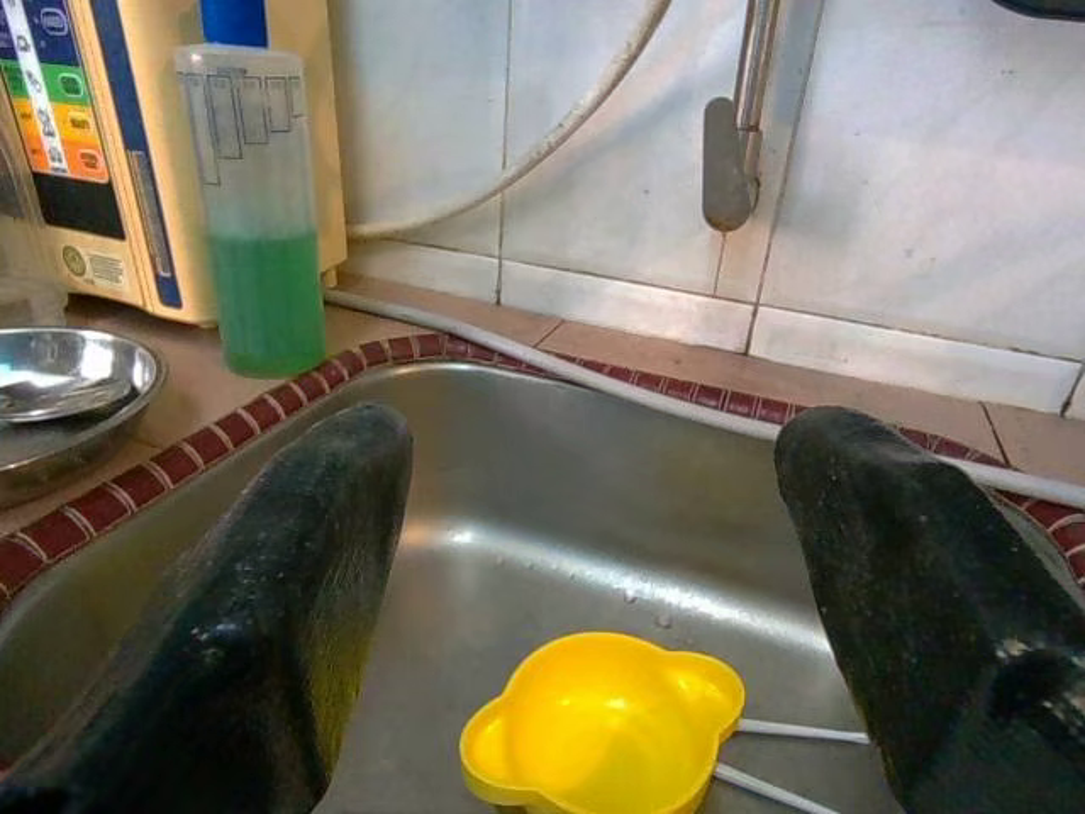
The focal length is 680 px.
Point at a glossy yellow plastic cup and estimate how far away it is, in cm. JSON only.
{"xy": [604, 719], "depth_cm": 37.0}
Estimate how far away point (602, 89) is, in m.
0.395
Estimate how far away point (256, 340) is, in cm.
38.3
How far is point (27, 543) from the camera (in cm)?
26.3
